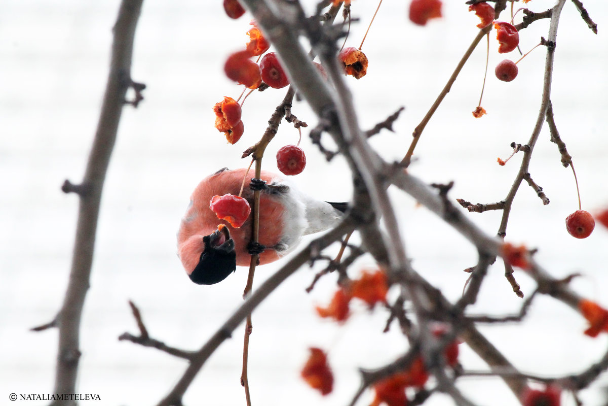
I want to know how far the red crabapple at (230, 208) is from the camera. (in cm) 52 centimetres
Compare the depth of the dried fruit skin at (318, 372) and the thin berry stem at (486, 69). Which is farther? the thin berry stem
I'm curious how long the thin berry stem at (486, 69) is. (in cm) 4 centimetres
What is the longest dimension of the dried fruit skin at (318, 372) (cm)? 2 centimetres
